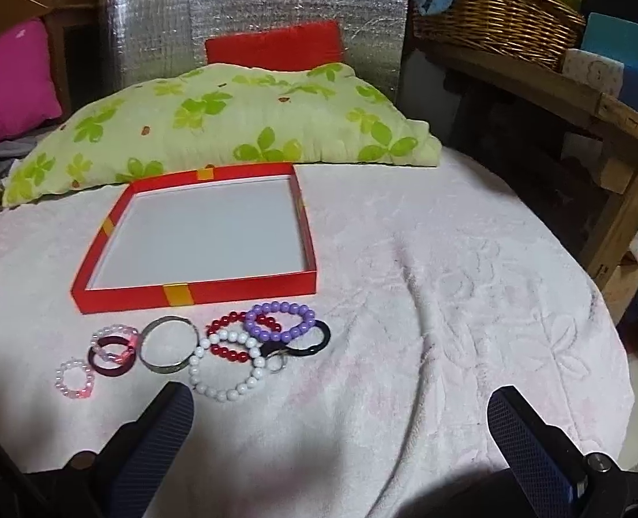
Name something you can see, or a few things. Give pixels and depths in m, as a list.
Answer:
- empty red box (194, 294): 0.331 m

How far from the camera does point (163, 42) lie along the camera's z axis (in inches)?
36.72

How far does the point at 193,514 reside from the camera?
0.192 meters

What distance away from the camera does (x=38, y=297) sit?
34.0 cm

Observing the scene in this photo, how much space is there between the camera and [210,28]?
3.035 ft

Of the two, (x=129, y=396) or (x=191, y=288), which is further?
(x=191, y=288)

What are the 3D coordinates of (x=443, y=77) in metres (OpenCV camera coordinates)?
(0.412, -0.625, 1.040)

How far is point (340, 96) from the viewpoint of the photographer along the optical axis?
2.168 ft

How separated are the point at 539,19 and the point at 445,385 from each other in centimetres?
78.3

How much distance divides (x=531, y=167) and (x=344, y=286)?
79.7 cm

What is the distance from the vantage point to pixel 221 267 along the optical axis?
0.383 metres

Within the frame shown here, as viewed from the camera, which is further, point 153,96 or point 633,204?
point 153,96

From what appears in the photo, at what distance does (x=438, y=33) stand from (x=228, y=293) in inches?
30.21

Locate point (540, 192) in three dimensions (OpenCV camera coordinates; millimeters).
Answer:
(596, -192, 819)

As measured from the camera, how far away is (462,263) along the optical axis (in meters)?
0.415

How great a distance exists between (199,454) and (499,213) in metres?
0.543

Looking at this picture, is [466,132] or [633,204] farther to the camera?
[466,132]

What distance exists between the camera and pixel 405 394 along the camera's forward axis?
27.2cm
